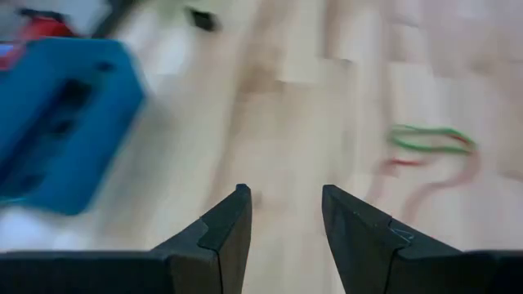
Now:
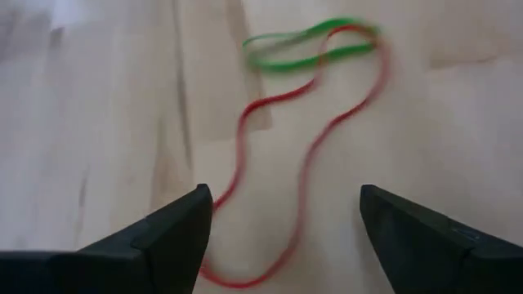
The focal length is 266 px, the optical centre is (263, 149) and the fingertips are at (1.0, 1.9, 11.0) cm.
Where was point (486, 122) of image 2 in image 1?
out of view
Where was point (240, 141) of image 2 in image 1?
[378, 178]
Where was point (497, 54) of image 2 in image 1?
out of view
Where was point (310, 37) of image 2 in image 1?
[429, 133]
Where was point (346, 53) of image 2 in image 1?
[448, 151]
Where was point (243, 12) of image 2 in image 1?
[392, 103]
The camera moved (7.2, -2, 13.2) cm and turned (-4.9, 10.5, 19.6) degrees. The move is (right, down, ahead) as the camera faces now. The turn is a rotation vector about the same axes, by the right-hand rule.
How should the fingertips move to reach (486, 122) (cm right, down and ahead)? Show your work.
Same point in image 1: out of view, so can't triangulate
Depth by eye: about 12.4 cm
Right of the camera = (x - centre x) * depth / focal length = (486 - 263) * 12.4 / 266 = 10.4 cm
Down from the camera = (y - centre y) * depth / focal length = (122 - 149) * 12.4 / 266 = -1.3 cm
Offset = (right, down, depth) - fingertips = (10.4, -1.3, 12.4) - (1.0, 1.9, 11.0) = (9.4, -3.2, 1.4) cm
Between the fingers? no
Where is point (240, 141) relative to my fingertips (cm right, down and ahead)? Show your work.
Same point in image 1: (378, 178)
Lens distortion: small
With the camera's turn undone = (378, 178) rotated by (4.9, -10.5, -19.6) degrees = (324, 125)
Disparity in x = 324 - 240 = 84 px
Pixels from centre = 324 - 263 = 61 px
Depth = (focal length * move right - pixels from centre * move ahead) / disparity = (266 * 7.2 - 61 * 13.2) / 84 = (1915.2 - 805.2) / 84 = 1110 / 84 = 13.2 cm
Right of the camera = (x - centre x) * depth / focal length = (240 - 263) * 13.2 / 266 = -1.1 cm
Down from the camera = (y - centre y) * depth / focal length = (141 - 149) * 13.2 / 266 = -0.4 cm
Offset = (right, down, depth) - fingertips = (-1.1, -0.4, 13.2) - (1.0, 1.9, 11.0) = (-2.1, -2.3, 2.2) cm
Between the fingers? no
